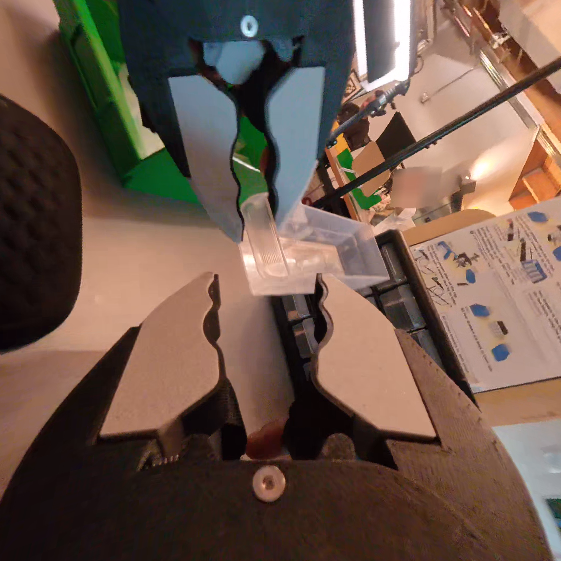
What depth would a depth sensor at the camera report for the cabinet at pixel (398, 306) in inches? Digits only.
14.2
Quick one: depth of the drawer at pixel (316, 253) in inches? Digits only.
9.8
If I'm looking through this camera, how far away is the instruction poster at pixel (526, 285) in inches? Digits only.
19.2
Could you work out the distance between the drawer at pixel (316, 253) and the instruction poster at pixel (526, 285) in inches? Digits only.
17.9
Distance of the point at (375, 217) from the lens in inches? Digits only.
102.7
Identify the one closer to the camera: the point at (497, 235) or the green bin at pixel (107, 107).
green bin at pixel (107, 107)
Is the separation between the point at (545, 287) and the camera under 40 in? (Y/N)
Y
